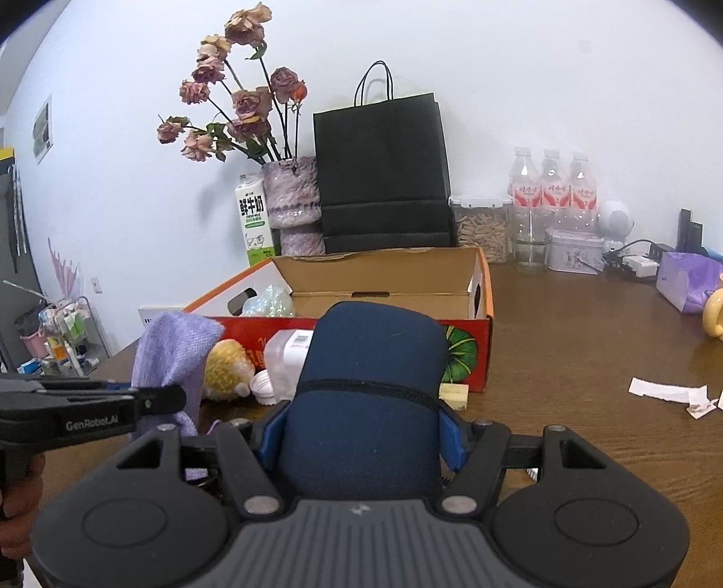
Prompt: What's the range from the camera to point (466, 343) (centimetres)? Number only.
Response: 26.1

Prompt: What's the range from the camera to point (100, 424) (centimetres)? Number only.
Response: 12.0

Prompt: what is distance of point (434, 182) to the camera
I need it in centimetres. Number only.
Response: 55.9

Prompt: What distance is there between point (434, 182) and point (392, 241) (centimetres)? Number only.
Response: 14.4

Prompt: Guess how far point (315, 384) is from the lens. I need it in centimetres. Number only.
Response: 12.4

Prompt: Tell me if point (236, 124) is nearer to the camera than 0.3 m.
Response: no

